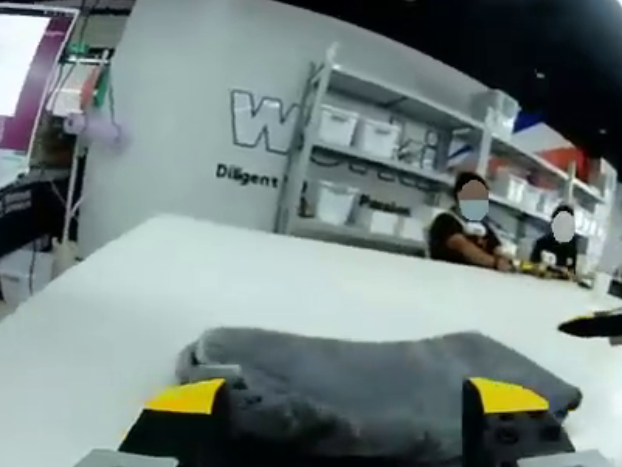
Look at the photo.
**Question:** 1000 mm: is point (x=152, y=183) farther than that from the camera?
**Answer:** yes

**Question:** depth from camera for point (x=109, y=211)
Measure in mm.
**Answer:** ~2322 mm

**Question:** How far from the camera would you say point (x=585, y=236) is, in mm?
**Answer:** ~3398 mm

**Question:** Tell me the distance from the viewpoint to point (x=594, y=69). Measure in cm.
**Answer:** ~195.4 cm

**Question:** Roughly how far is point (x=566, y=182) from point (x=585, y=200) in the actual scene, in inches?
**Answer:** ~55.0 in

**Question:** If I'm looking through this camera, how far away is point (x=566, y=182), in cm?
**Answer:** ~292.8 cm

